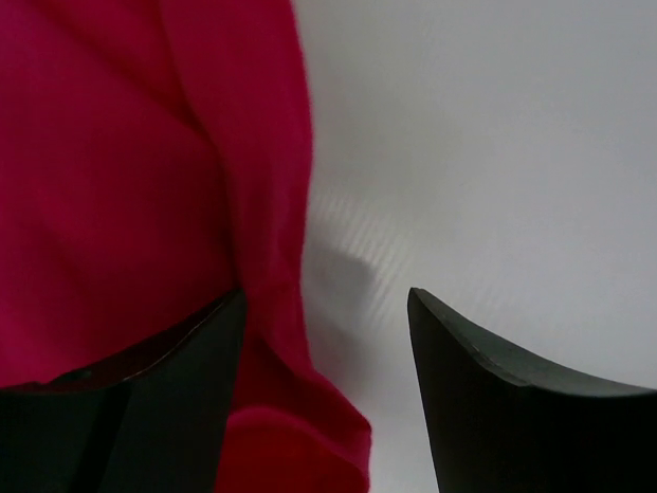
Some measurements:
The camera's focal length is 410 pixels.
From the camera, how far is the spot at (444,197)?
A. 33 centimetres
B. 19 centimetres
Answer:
B
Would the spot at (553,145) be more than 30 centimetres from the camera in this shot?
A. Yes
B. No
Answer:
B
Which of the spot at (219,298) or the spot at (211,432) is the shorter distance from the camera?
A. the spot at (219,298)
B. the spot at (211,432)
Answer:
B
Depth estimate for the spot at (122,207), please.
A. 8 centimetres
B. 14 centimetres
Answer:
B
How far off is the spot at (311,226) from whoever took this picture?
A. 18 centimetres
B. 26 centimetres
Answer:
A
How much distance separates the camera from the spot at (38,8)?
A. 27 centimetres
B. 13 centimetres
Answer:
B
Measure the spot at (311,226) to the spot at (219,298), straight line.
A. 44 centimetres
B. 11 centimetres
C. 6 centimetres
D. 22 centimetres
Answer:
C
